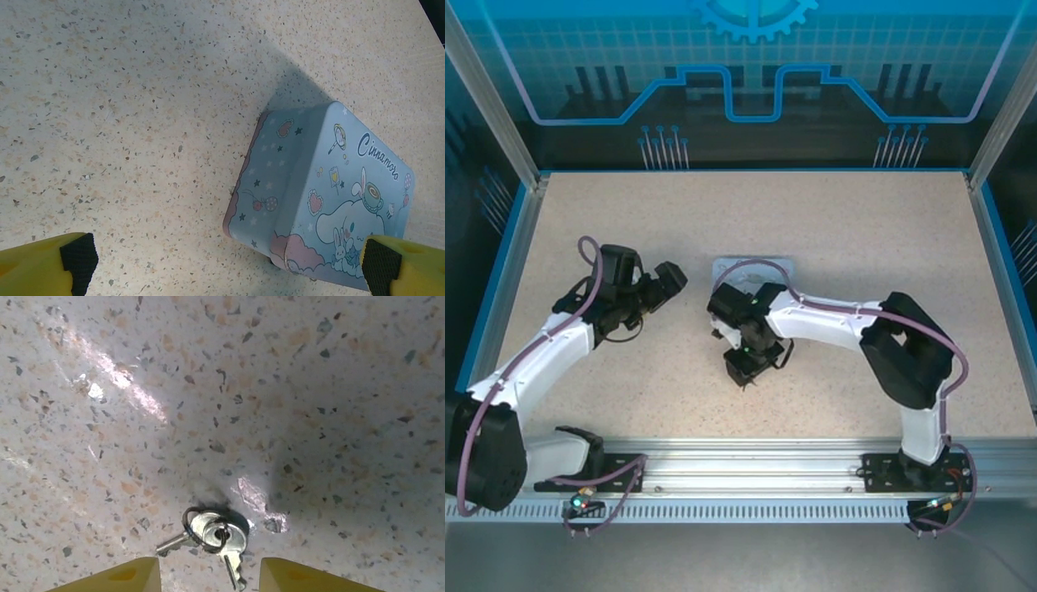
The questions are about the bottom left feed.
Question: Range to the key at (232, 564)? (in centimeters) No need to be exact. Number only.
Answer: 11

